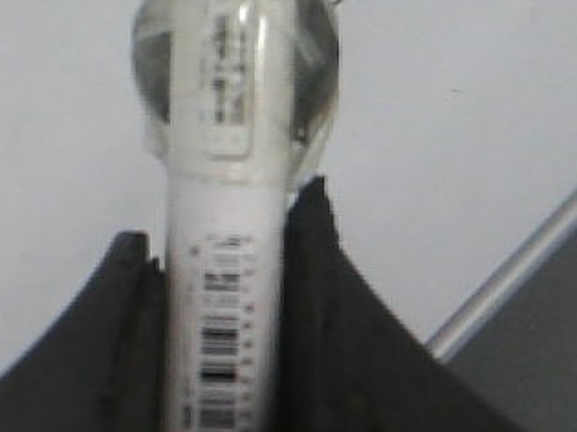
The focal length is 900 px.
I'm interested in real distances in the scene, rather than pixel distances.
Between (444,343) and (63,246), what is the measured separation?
203mm

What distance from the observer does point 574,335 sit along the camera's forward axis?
3.746 ft

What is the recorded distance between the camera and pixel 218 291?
0.105 m

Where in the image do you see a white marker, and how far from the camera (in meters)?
(226, 297), 0.105 meters

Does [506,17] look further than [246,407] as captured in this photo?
Yes

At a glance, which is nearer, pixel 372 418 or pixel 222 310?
pixel 372 418

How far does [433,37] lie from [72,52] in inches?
6.38

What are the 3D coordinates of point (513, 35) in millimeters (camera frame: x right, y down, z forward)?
(102, -82, 409)

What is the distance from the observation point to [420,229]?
417 mm

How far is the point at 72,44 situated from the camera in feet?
0.981

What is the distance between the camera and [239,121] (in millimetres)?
103

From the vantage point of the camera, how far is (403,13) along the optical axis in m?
0.372

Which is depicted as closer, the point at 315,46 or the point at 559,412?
the point at 315,46

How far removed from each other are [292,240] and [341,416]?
3.1cm

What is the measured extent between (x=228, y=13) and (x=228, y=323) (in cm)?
3.6

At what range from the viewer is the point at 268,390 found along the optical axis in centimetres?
10.8

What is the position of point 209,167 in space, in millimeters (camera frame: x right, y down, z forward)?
(-9, -6, 104)

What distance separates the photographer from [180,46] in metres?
0.104
